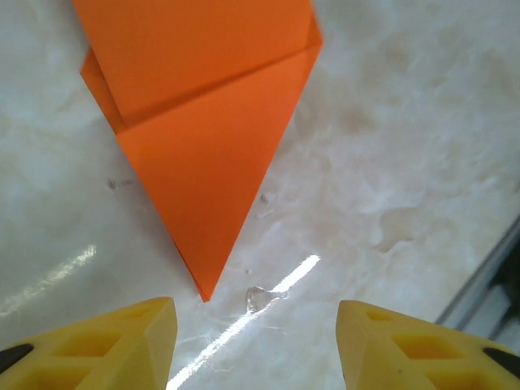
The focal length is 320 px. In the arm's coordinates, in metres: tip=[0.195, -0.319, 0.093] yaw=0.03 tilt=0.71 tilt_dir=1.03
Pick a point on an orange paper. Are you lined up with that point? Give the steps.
Orange paper: at (196, 81)
Spot straight below the gripper: (200, 285)
Error right in the picture ≈ -0.010 m
Error up in the picture ≈ 0.089 m
Picture right, in the arm's axes = (cos(yaw), sin(yaw)) = (cos(0.03), sin(0.03)) = (1.000, 0.030)
Picture up, in the arm's axes = (-sin(yaw), cos(yaw)) = (-0.030, 1.000)
Move = error right * picture right + error up * picture up = -0.010 * (1.000, 0.030) + 0.089 * (-0.030, 1.000) = (-0.013, 0.089) m
Target = tip + move = (0.195, -0.319) + (-0.013, 0.089) = (0.182, -0.230) m
Distance to move = sqrt((-0.013)^2 + 0.089^2) = 0.090 m
Lined up (within 0.02 m)? 0.090 >= 0.02, so no
